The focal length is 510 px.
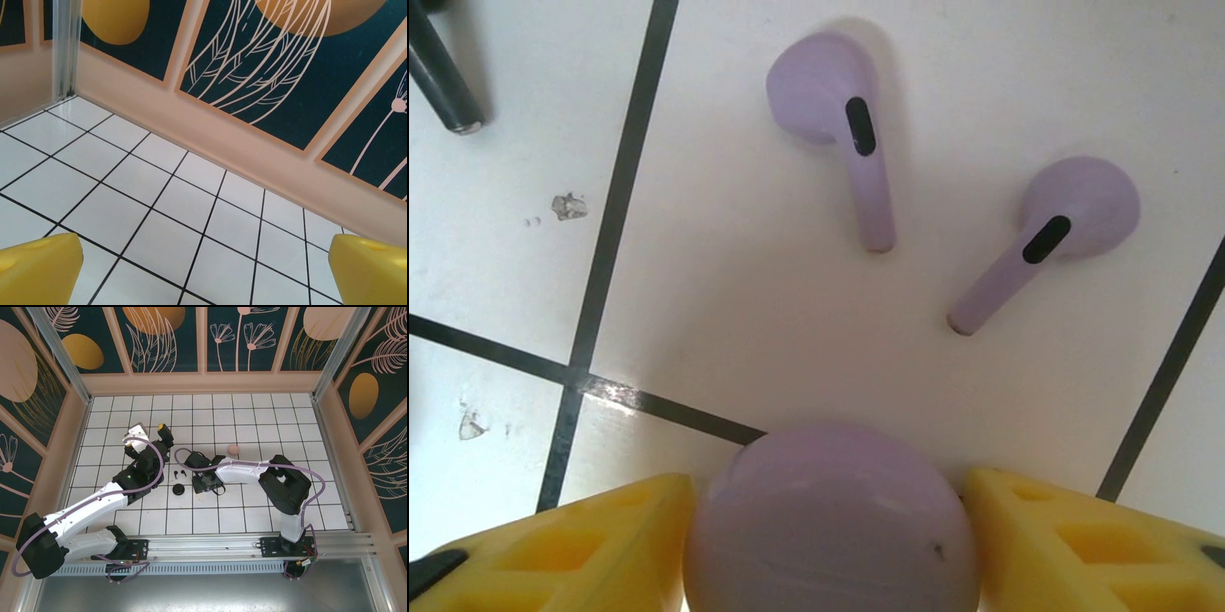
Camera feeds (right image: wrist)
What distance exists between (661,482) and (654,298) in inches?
1.24

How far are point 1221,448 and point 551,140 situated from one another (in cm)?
12.9

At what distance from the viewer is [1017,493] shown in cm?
7.8

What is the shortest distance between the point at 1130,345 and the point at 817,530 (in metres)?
0.06

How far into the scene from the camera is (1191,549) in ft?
0.21

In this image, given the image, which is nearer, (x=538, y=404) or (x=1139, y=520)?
(x=1139, y=520)

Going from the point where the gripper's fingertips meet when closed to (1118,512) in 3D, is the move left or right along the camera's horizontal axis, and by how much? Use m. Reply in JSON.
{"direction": "right", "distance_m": 0.041}

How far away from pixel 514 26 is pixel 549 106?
0.01 m

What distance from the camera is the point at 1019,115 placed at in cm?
8.0

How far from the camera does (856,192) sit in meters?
0.08

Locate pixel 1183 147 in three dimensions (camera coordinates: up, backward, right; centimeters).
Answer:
(2.6, -7.9, 5.8)

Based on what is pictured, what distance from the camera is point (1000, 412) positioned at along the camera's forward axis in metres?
0.09

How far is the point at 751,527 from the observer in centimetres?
7.7

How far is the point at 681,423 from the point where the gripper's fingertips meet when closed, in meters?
0.03

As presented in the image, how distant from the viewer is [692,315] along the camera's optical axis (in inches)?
3.51

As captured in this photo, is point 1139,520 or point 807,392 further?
point 807,392

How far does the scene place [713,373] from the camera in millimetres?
91

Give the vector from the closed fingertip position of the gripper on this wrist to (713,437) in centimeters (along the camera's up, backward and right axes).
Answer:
(1.1, -0.1, -2.1)

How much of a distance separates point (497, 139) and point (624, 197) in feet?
0.08

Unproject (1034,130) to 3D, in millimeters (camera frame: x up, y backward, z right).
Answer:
(29, -80, 35)

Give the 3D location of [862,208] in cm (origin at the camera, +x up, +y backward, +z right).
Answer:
(1.6, -7.9, 0.7)

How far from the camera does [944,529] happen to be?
0.250 feet

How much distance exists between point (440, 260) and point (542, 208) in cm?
2.2
